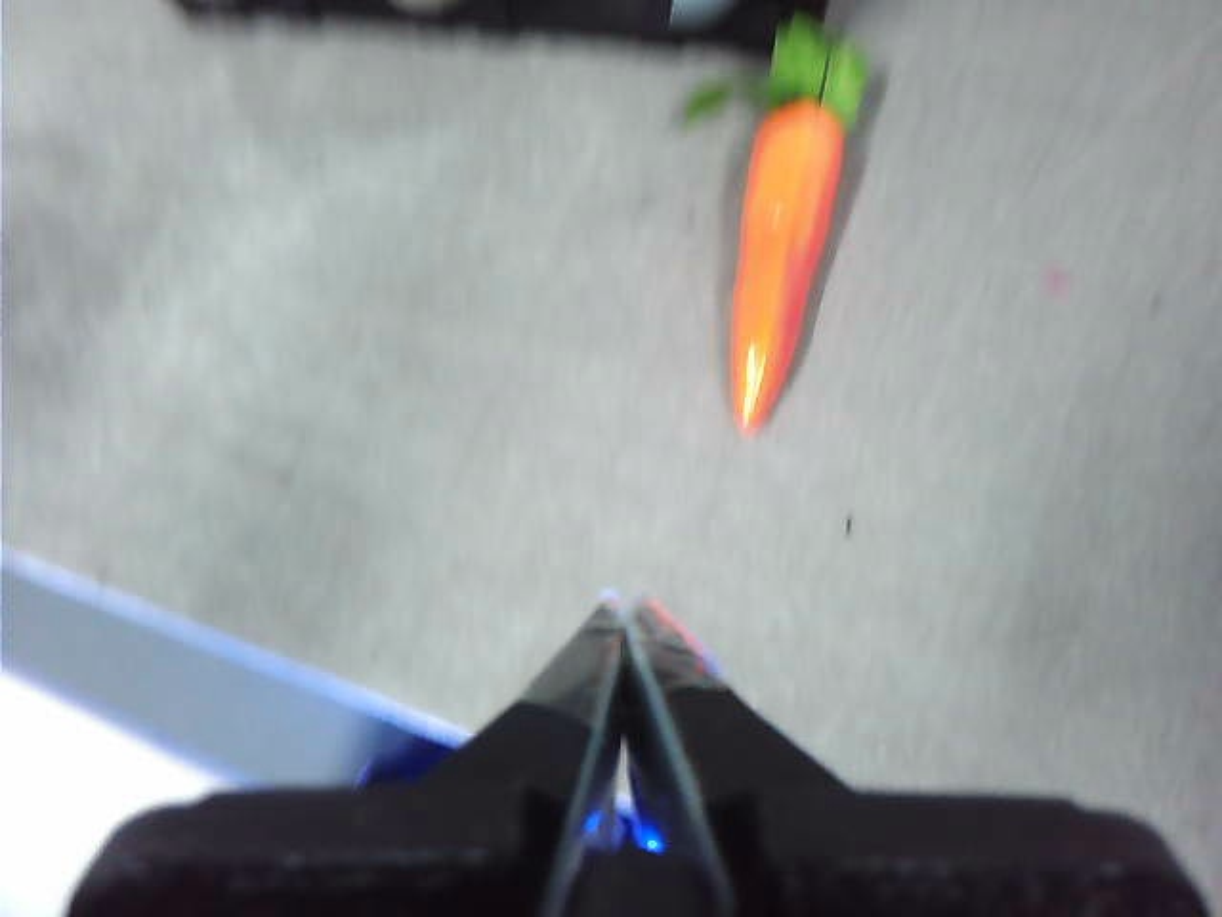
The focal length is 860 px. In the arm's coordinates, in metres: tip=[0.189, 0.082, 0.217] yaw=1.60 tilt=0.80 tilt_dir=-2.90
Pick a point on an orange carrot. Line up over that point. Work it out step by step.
Orange carrot: at (781, 222)
Spot straight below the gripper: (738, 745)
Gap right in the picture ≈ 0.029 m
Gap up in the picture ≈ 0.198 m
Picture right, in the arm's axes = (cos(yaw), sin(yaw)) = (cos(1.60), sin(1.60)) = (-0.029, 1.000)
Picture up, in the arm's axes = (-sin(yaw), cos(yaw)) = (-1.000, -0.029)
Move = gap right · picture right + gap up · picture up = 0.029 · (-0.029, 1.000) + 0.198 · (-1.000, -0.029) = (-0.199, 0.023) m
Target = tip + move = (0.189, 0.082) + (-0.199, 0.023) = (-0.010, 0.105) m
Distance to move = √((-0.199)² + 0.023²) = 0.200 m
Lined up to begin with (within 0.02 m)? 0.200 ≥ 0.02, so no
